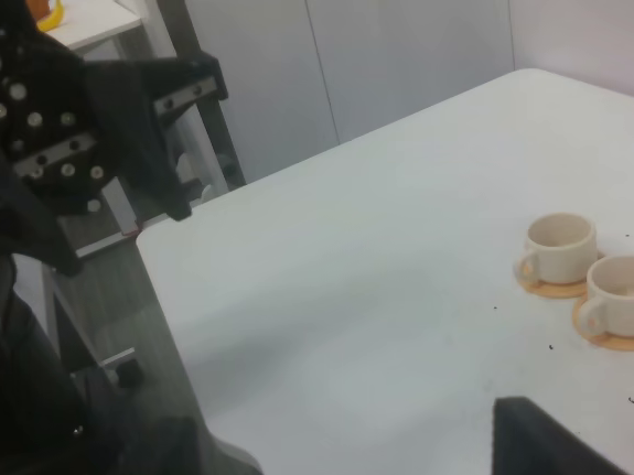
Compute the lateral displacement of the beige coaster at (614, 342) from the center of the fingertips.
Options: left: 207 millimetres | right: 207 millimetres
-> right: 207 millimetres
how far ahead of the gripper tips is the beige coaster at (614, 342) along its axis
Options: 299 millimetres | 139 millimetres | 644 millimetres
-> 299 millimetres
